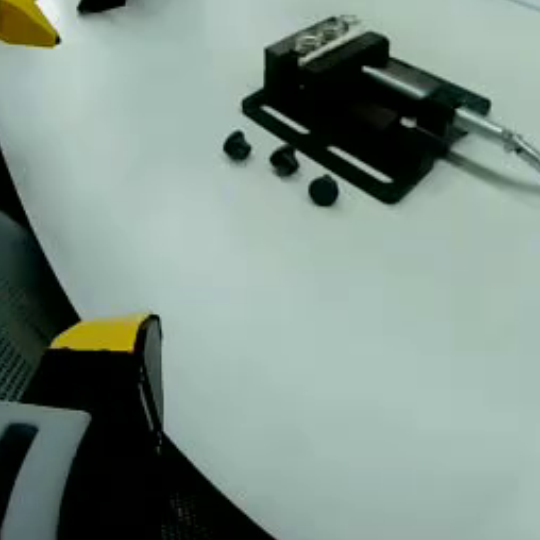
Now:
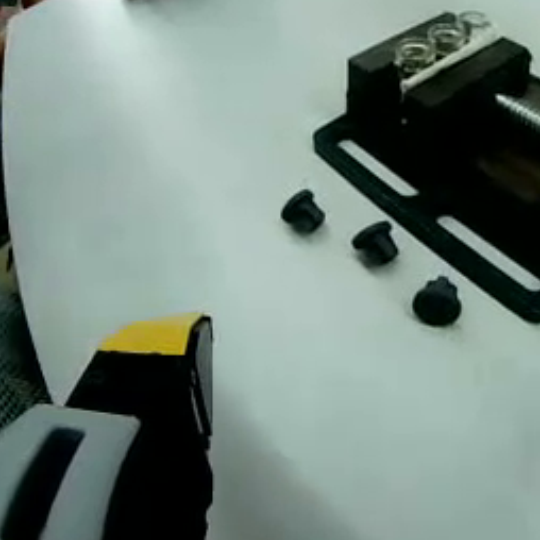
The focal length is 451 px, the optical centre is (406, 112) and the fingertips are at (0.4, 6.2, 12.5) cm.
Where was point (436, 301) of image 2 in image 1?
[323, 187]
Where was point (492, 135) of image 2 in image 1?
[360, 92]
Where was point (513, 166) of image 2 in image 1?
[374, 109]
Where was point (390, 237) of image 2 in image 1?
[293, 155]
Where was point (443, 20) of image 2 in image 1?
[329, 21]
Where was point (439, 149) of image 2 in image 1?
[325, 102]
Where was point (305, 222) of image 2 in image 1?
[238, 151]
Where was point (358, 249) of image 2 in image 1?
[273, 164]
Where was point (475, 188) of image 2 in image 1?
[349, 124]
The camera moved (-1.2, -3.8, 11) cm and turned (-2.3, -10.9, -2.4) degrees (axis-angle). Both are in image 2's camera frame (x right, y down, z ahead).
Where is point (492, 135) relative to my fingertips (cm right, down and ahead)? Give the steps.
Match in image 1: (360, 92)
Lens distortion: small
Corrected for the turn = (360, 92) rotated by (2.3, 10.9, 2.4) degrees = (447, 74)
Parallax in y = 74 - 135 = -61 px
Pixels from centre = 74 - 112 = -38 px
Depth = (focal length * move down - pixels from centre * move ahead) / parallax = (451 * (-3.8) - (-38) * 11) / (-61) = (-1713.8 - (-418)) / (-61) = -1295.8 / (-61) = 21.2 cm
Right of the camera = (x - centre x) * depth / focal length = (492 - 406) * 21.2 / 451 = 4.0 cm
Down from the camera = (y - centre y) * depth / focal length = (135 - 112) * 21.2 / 451 = 1.1 cm
From the fingertips = (right, down, depth) - fingertips = (4.0, 1.1, 21.2) - (0.4, 6.2, 12.5) = (3.6, -5.1, 8.7) cm
Between the fingers? no
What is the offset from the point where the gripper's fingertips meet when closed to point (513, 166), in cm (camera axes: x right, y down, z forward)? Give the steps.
Match in image 1: (374, 109)
Lens distortion: small
Corrected for the turn = (374, 109) rotated by (2.3, 10.9, 2.4) degrees = (461, 91)
Parallax in y = 91 - 166 = -75 px
Pixels from centre = 91 - 112 = -21 px
Depth = (focal length * move down - pixels from centre * move ahead) / parallax = (451 * (-3.8) - (-21) * 11) / (-75) = (-1713.8 - (-231)) / (-75) = -1482.8 / (-75) = 19.8 cm
Right of the camera = (x - centre x) * depth / focal length = (513 - 406) * 19.8 / 451 = 4.7 cm
Down from the camera = (y - centre y) * depth / focal length = (166 - 112) * 19.8 / 451 = 2.4 cm
From the fingertips = (right, down, depth) - fingertips = (4.7, 2.4, 19.8) - (0.4, 6.2, 12.5) = (4.3, -3.8, 7.3) cm
Between the fingers? no
